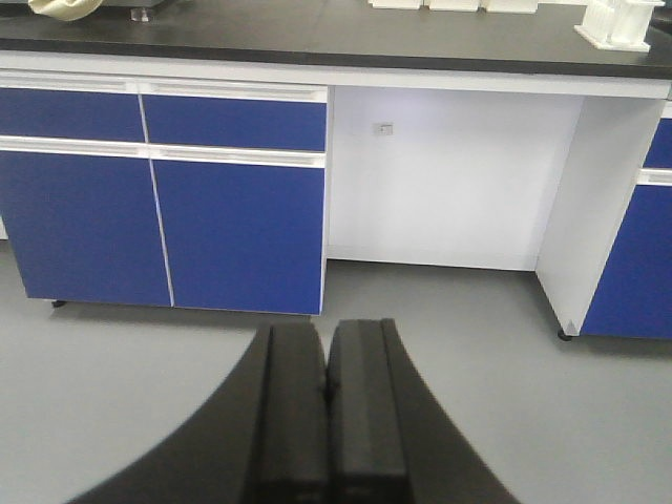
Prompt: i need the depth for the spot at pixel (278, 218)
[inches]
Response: 47.2 in

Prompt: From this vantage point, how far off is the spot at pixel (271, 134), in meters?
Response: 1.097 m

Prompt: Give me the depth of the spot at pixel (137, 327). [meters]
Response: 1.402 m

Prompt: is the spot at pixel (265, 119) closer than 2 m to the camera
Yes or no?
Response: yes

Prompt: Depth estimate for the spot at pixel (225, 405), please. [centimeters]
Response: 8.2 cm

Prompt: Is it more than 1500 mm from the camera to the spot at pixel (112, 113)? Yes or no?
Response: no

